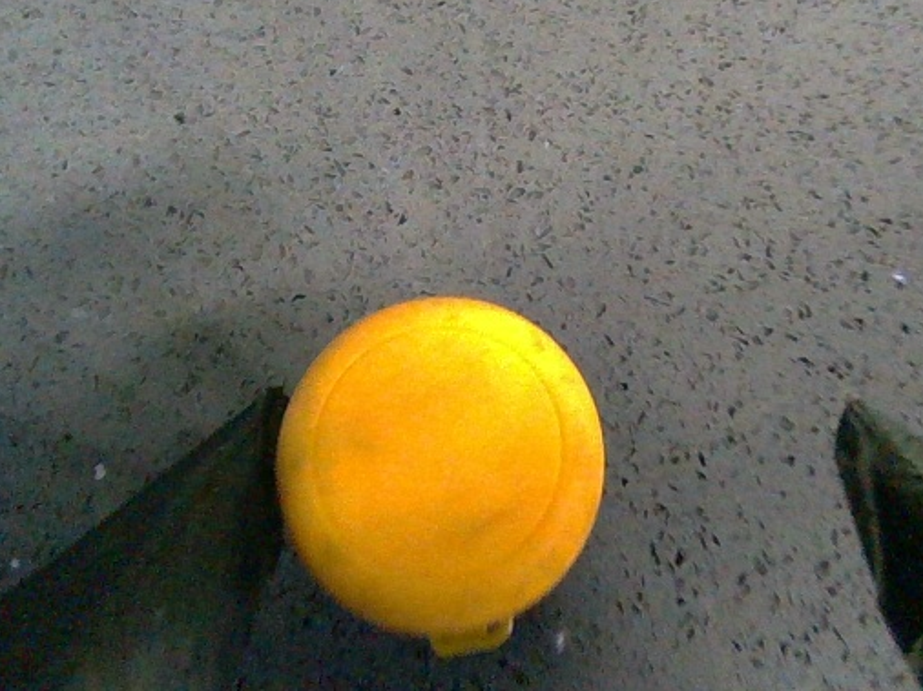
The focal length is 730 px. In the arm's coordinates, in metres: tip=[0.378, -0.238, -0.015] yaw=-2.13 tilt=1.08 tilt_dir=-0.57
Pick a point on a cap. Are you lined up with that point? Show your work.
Cap: at (442, 462)
Where the gripper would land if it went straight down: (557, 417)
Gap right in the image ≈ -0.016 m
Gap up in the image ≈ -0.011 m
Image right, in the arm's axes = (cos(yaw), sin(yaw)) = (cos(-2.13), sin(-2.13)) = (-0.531, -0.848)
Image up, in the arm's axes = (-sin(yaw), cos(yaw)) = (0.848, -0.531)
Move = gap right · image right + gap up · image up = -0.016 · (-0.531, -0.848) + (-0.011) · (0.848, -0.531) = (-0.001, 0.019) m
Goal = tip + move = (0.378, -0.238) + (-0.001, 0.019) = (0.377, -0.219) m
Distance to move = √((-0.001)² + 0.019²) = 0.019 m
Lined up (within 0.02 m)? 0.019 < 0.02, so yes
